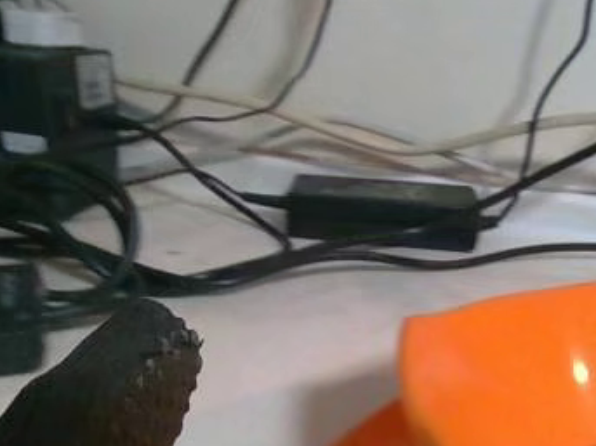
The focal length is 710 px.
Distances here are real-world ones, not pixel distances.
Going straight from point (391, 269) to point (416, 408) covers 261 mm.
Point (174, 61) has a depth from the camera of 556 mm.
Of point (582, 410) and point (256, 255), the camera is farther from point (256, 255).
The depth offset of point (405, 68) relative to point (391, 269) is 67 mm.
In camera coordinates, point (440, 101) has a depth of 507 mm.
The photo places point (416, 408) at a depth of 181 mm.
In the real scene, point (256, 255) and point (582, 410) are separated by 246 mm, point to point.
